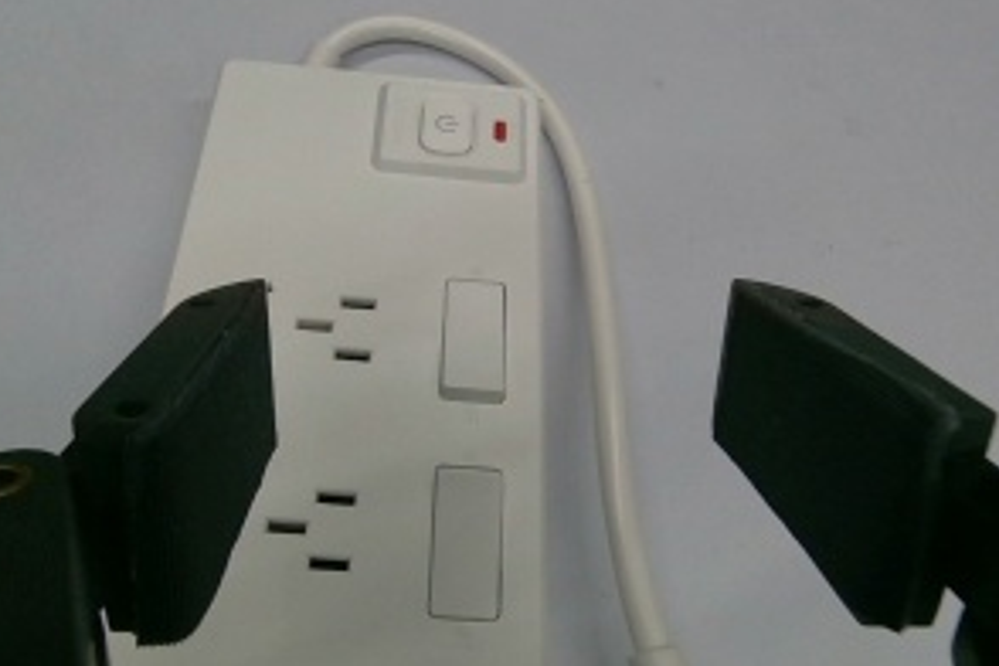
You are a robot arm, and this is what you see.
Estimate the real-world distance between the square power button seen at [450, 127] and the white power strip seen at [365, 188]. Report lengths in cm. Roughly is fine. Answer in JSON. Answer: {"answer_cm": 3}
What's the end-to-end length of the square power button seen at [450, 127] in cm? Roughly is fine. Answer in JSON. Answer: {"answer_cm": 4}
